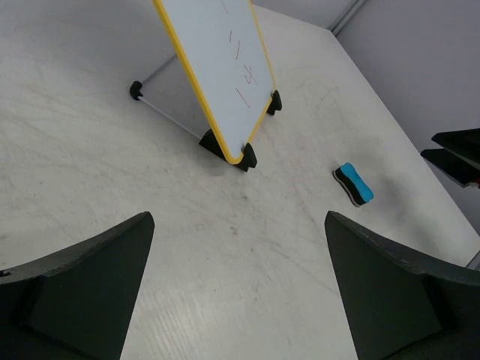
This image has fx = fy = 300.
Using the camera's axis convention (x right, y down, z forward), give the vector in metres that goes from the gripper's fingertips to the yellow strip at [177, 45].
-0.055, -0.140, 0.109
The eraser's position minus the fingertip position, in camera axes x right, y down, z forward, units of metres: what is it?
0.192, -0.001, 0.319
